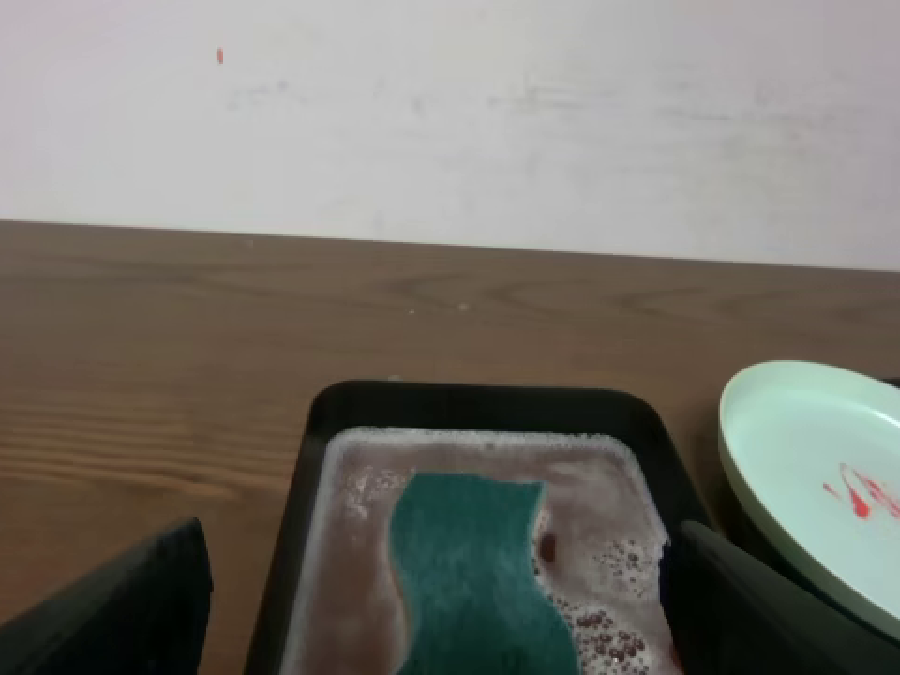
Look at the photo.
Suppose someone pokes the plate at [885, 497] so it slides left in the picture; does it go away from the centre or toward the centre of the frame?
toward the centre
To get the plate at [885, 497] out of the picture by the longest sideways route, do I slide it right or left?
left
